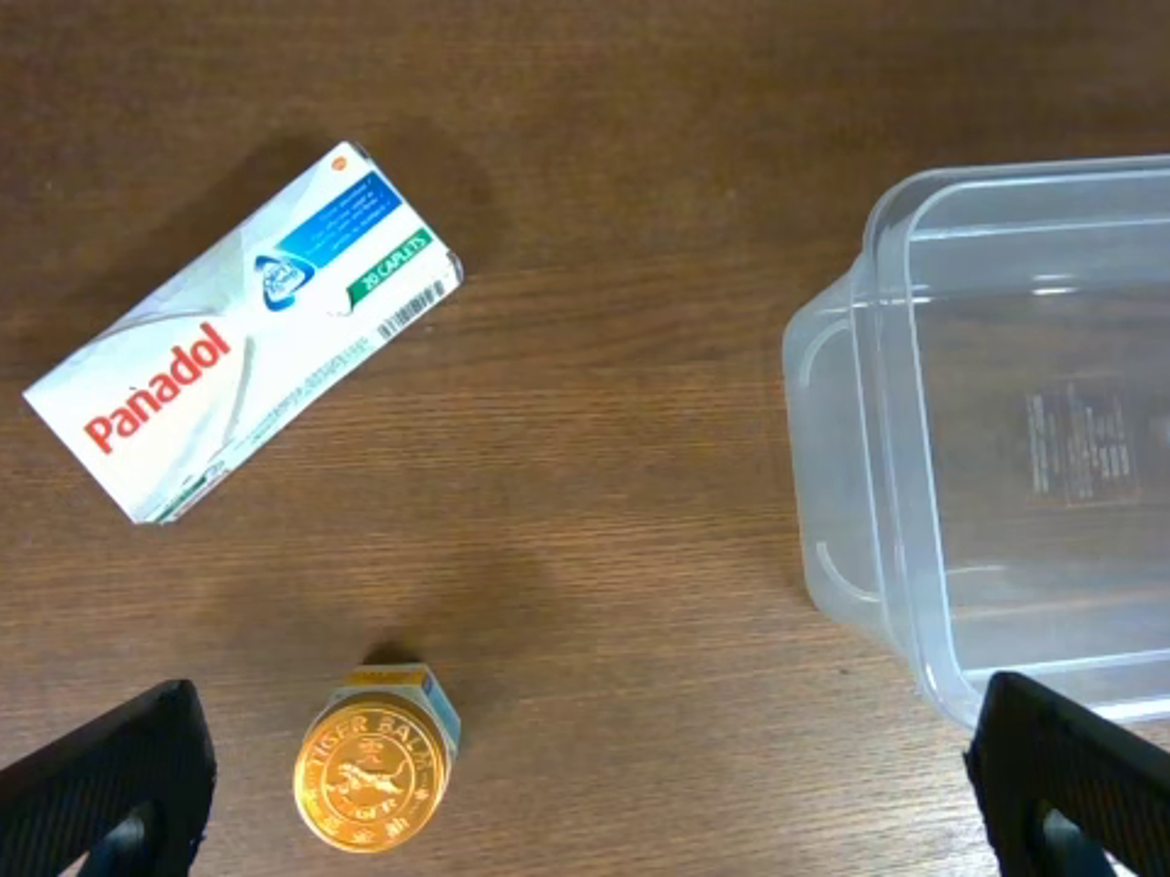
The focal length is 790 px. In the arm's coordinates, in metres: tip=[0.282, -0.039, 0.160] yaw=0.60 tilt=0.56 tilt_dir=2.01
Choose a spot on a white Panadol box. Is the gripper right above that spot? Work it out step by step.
White Panadol box: at (247, 366)
Spot straight below the gripper: (543, 590)
Error right in the image: about -0.087 m
Error up in the image: about 0.067 m
Image right, in the arm's axes = (cos(yaw), sin(yaw)) = (cos(0.60), sin(0.60)) = (0.825, 0.565)
Image up, in the arm's axes = (-sin(yaw), cos(yaw)) = (-0.565, 0.825)
Move = error right * image right + error up * image up = -0.087 * (0.825, 0.565) + 0.067 * (-0.565, 0.825) = (-0.110, 0.006) m
New position = tip + move = (0.282, -0.039) + (-0.110, 0.006) = (0.172, -0.033) m
Distance to move = sqrt((-0.110)^2 + 0.006^2) = 0.110 m
Lined up (within 0.02 m)? 0.110 >= 0.02, so no
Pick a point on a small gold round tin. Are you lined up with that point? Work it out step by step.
Small gold round tin: at (376, 778)
Spot straight below the gripper: (543, 590)
Error right in the image: about -0.044 m
Error up in the image: about -0.043 m
Image right, in the arm's axes = (cos(yaw), sin(yaw)) = (cos(0.60), sin(0.60)) = (0.825, 0.565)
Image up, in the arm's axes = (-sin(yaw), cos(yaw)) = (-0.565, 0.825)
Move = error right * image right + error up * image up = -0.044 * (0.825, 0.565) + (-0.043) * (-0.565, 0.825) = (-0.012, -0.060) m
New position = tip + move = (0.282, -0.039) + (-0.012, -0.060) = (0.270, -0.099) m
Distance to move = sqrt((-0.012)^2 + (-0.060)^2) = 0.061 m
Lined up (within 0.02 m)? 0.061 >= 0.02, so no
